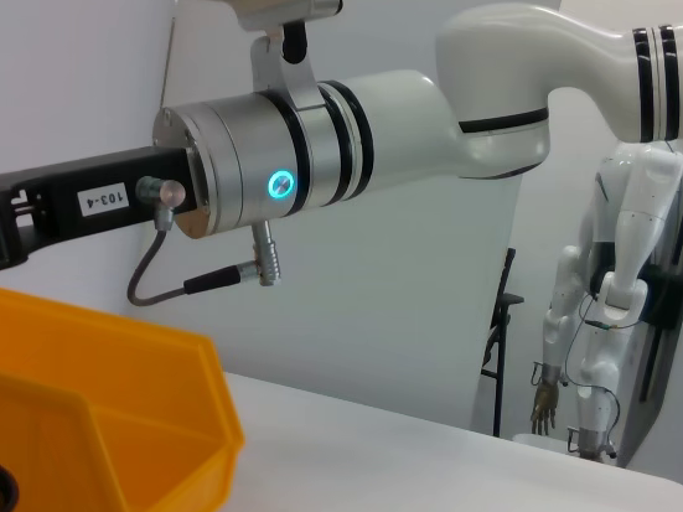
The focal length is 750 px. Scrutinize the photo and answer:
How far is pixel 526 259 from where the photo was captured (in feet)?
8.737

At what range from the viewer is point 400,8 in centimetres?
78.1

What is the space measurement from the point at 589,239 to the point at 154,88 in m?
1.626

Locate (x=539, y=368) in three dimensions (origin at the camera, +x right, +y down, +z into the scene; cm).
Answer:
(65.0, 37.1, 248.6)

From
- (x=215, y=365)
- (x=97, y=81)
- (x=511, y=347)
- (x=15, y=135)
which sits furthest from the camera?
(x=511, y=347)

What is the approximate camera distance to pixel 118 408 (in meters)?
0.497

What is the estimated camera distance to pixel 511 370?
106.84 inches

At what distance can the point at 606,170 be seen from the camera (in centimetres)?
198.5

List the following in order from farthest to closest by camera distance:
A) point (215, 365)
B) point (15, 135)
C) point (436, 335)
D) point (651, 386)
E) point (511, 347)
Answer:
point (511, 347) → point (651, 386) → point (436, 335) → point (15, 135) → point (215, 365)

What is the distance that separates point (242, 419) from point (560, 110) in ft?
7.037

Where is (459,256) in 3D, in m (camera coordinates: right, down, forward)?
(0.125, 0.000, 0.802)

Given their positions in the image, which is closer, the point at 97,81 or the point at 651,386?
the point at 97,81

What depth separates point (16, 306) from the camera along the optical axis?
509mm

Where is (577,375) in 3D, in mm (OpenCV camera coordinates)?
(591, 299, 1905)

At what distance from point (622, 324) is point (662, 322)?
212 millimetres

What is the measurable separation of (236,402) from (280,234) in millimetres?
195

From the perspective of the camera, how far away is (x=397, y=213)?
0.807m

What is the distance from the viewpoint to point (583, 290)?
227.0 cm

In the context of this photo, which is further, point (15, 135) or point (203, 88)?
point (203, 88)

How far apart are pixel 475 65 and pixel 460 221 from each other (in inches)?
15.32

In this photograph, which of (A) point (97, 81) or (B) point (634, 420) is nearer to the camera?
(A) point (97, 81)

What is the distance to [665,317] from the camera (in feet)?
6.256

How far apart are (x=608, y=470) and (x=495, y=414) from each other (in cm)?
202.4
